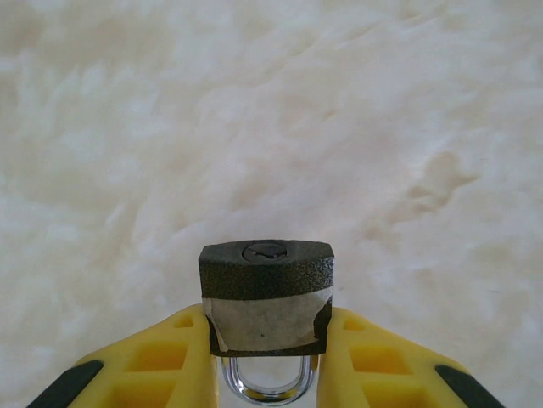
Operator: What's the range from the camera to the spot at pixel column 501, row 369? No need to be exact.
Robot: That's 0.18 m.
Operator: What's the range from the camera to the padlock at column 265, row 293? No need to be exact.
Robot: That's 0.08 m.
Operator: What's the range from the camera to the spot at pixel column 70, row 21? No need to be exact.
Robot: That's 0.21 m.
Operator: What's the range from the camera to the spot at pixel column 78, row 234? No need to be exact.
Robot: That's 0.19 m.
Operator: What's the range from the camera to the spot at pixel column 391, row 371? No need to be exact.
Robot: That's 0.07 m.
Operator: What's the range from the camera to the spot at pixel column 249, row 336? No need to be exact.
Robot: That's 0.08 m.
